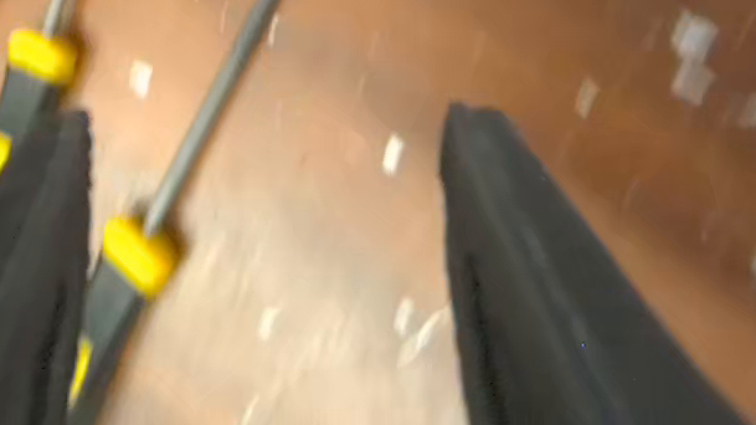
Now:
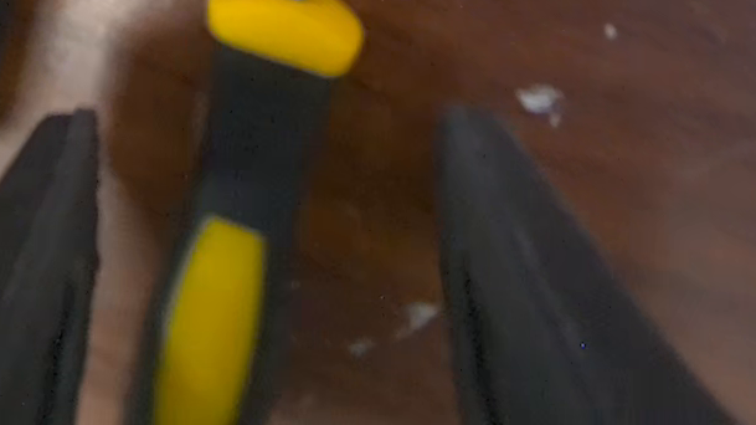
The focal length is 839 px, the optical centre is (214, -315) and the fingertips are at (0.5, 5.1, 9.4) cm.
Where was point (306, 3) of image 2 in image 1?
[151, 240]
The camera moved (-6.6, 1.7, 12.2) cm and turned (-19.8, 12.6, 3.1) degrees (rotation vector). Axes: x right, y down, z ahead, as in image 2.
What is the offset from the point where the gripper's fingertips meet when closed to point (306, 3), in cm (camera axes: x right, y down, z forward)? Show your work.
In image 1: (151, 240)
Lens distortion: small
With the camera's turn undone = (151, 240) rotated by (19.8, -12.6, -3.1) degrees = (1, -93)
Parallax in x = 1 − 306 = -305 px
Pixels from centre = 1 − 214 = -213 px
Depth = (focal length × move right − pixels from centre × move ahead) / parallax = (839 × (-6.6) − (-213) × 12.2) / (-305) = (-5537.4 − (-2598.6)) / (-305) = -2938.8 / (-305) = 9.6 cm
Right of the camera ≈ 1.0 cm
Down from the camera ≈ 3.4 cm
From the fingertips = (right, down, depth) − fingertips = (1.0, 3.4, 9.6) − (0.5, 5.1, 9.4) = (0.5, -1.7, 0.2) cm
Between the fingers? maybe
